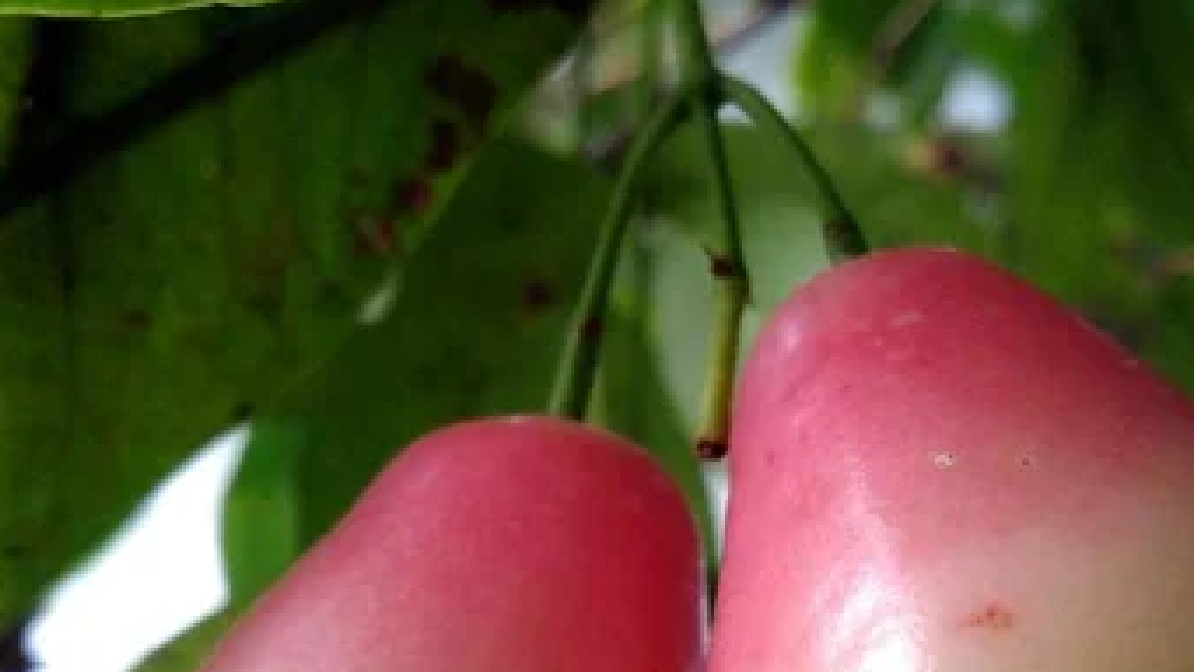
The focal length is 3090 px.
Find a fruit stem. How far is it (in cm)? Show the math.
Pixel: (604, 264)
Edge pixels: (558, 414), (670, 96)
Size in pixels = sqrt((670 - 558)**2 + (414 - 96)**2) = 337 px
Real size ~ 2.6 cm
Distance = focal length * real size / size in pixels = 3090 * 2.6 / 337 = 23.8 cm
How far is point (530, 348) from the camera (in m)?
0.280
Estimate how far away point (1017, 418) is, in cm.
19.5
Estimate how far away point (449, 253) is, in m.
0.277
